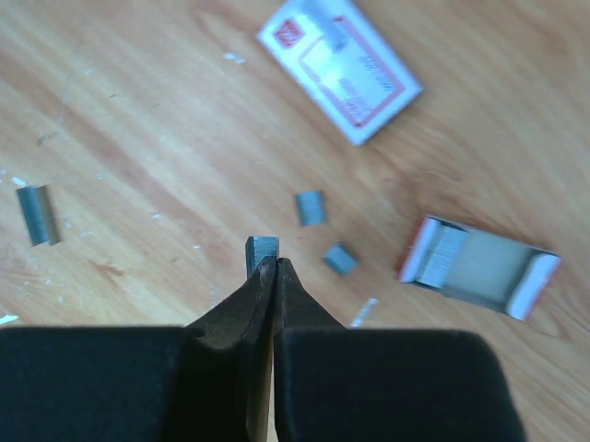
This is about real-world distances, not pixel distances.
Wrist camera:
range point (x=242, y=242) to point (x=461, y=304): 13 centimeters
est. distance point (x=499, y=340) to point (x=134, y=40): 26 centimeters
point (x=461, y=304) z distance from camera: 20 centimeters
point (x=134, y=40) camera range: 18 centimeters
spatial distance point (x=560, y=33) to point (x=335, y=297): 17 centimeters
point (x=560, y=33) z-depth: 16 centimeters
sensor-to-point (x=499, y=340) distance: 20 centimeters
